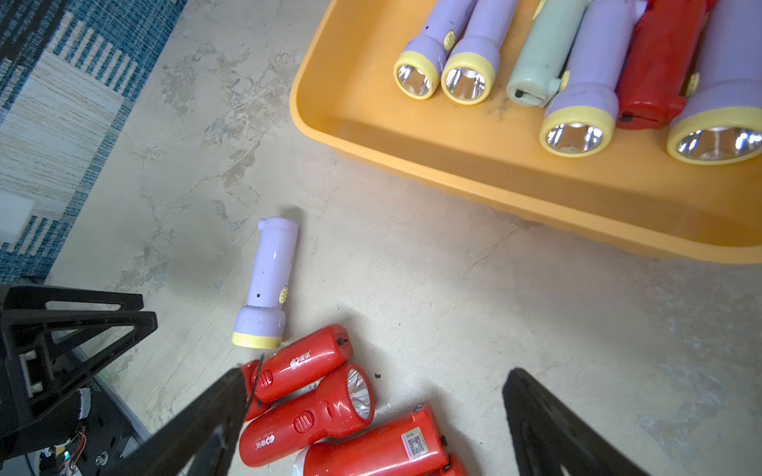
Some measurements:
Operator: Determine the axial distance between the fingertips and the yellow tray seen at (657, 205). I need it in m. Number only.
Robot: 0.127
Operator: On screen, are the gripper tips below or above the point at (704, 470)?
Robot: Above.
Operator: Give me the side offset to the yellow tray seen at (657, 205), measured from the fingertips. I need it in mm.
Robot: right by 209
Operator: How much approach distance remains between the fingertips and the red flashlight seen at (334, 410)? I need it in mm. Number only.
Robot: 66
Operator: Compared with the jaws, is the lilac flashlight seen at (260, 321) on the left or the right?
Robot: left
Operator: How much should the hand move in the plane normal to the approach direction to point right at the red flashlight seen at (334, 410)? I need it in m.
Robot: left by 0.033; down by 0.118
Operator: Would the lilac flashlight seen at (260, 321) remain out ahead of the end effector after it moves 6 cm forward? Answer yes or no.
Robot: Yes.
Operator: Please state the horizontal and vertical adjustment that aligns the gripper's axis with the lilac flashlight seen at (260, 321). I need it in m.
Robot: left by 0.111; down by 0.092
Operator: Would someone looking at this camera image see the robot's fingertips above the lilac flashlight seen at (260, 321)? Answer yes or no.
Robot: No.
